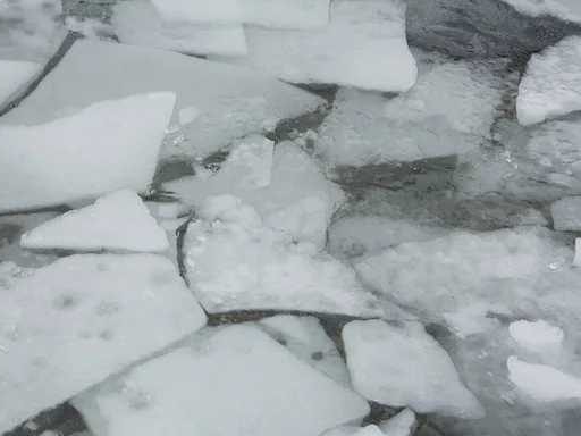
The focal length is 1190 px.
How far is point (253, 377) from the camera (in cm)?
354.3
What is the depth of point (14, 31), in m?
4.77
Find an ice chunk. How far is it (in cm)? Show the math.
Pixel: (175, 74)
Endpoints: (43, 81), (322, 103)
Size in pixels = √((322 − 43)² + (103 − 81)²) = 280 px
Actual size ≈ 105.4 cm
Depth = focal length × actual size / size in pixels = 1190 × 105.4 / 280 = 447.9 cm
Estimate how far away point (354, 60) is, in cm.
458.1
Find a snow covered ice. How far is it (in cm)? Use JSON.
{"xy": [69, 157], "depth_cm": 416.7}
